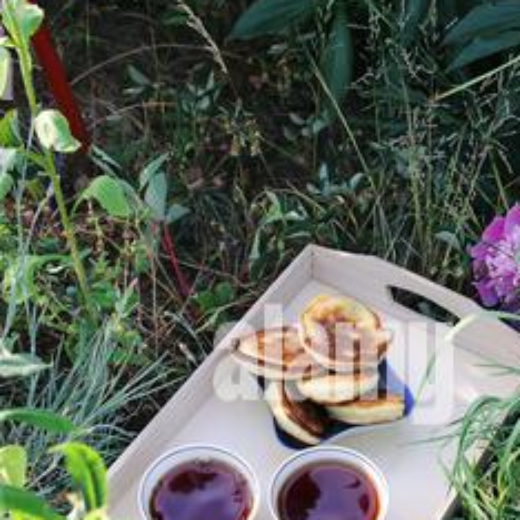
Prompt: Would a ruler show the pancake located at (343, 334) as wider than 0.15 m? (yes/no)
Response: no

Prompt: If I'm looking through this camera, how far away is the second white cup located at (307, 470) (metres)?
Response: I'd say 1.50 m.

